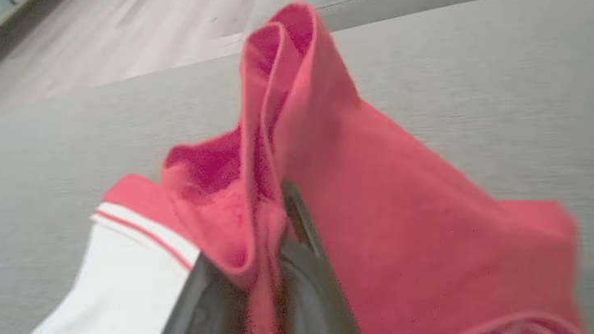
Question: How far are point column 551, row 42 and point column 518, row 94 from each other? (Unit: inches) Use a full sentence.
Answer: The segment joining point column 551, row 42 and point column 518, row 94 has a length of 2.4 inches.

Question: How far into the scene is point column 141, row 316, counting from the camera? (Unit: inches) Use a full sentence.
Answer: From where the picture was taken, point column 141, row 316 is about 8.6 inches away.

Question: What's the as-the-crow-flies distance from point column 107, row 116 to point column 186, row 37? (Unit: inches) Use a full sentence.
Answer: Going straight from point column 107, row 116 to point column 186, row 37 covers 42.5 inches.

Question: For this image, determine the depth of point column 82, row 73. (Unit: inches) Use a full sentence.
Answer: As far as I can tell, point column 82, row 73 is 58.6 inches from the camera.

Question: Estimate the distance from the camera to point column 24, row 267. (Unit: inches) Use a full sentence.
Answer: The camera's distance to point column 24, row 267 comes out to 11.5 inches.

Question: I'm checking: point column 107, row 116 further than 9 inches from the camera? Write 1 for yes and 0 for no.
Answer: 1

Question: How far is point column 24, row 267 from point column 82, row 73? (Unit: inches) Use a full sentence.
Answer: Point column 24, row 267 and point column 82, row 73 are 56.1 inches apart.

